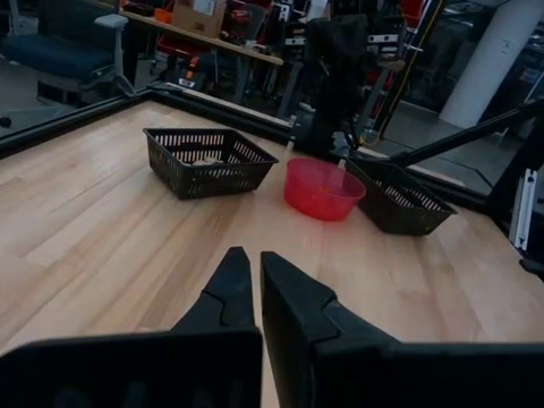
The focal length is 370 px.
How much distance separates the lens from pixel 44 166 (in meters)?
0.412

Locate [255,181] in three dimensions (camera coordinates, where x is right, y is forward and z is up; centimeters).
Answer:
(-2.4, 51.0, 3.1)

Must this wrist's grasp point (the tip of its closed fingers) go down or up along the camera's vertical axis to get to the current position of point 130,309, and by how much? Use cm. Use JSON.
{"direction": "down", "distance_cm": 6.4}

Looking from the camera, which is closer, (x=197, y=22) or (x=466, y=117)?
(x=197, y=22)

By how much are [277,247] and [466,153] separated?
13.066 feet

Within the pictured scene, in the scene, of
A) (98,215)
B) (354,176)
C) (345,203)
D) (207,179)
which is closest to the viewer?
(98,215)

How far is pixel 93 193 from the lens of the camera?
398 mm

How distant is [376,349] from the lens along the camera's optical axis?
0.148 feet

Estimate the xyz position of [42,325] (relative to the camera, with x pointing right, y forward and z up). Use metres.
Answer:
(-0.162, 0.243, -0.086)

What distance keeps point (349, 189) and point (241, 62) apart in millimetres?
2089

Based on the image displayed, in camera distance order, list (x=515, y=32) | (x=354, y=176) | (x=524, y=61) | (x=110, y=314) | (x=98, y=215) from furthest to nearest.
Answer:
(x=524, y=61) > (x=515, y=32) > (x=354, y=176) > (x=98, y=215) > (x=110, y=314)

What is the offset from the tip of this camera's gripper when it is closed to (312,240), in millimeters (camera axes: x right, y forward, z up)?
(48, 351, -26)

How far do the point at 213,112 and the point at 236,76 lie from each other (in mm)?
1997

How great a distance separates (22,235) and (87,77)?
163.0 centimetres

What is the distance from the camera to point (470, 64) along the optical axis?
4150 mm

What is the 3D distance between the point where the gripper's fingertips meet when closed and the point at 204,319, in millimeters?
47

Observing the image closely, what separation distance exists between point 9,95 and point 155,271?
2511mm

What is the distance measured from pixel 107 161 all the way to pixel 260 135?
355 mm

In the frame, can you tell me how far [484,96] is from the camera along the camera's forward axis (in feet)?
13.690

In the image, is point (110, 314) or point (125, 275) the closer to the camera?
point (110, 314)

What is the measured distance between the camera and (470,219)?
0.708 metres

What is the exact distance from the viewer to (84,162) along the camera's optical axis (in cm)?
44.9

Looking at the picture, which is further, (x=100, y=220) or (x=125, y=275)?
(x=100, y=220)

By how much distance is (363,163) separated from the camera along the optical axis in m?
0.661

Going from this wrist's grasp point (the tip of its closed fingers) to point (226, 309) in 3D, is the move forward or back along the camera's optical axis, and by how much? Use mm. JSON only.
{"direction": "back", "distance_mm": 42}

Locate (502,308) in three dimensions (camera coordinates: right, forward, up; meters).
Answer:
(0.278, 0.465, -0.127)

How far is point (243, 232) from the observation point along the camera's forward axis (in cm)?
42.6
